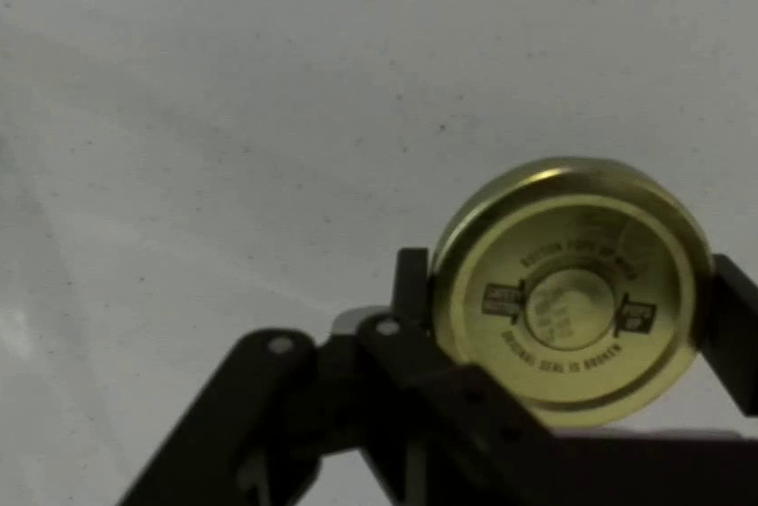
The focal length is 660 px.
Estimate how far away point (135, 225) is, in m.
0.191
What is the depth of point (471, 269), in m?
0.146
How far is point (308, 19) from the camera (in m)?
0.170
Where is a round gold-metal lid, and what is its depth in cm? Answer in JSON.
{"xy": [572, 267], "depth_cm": 14.6}
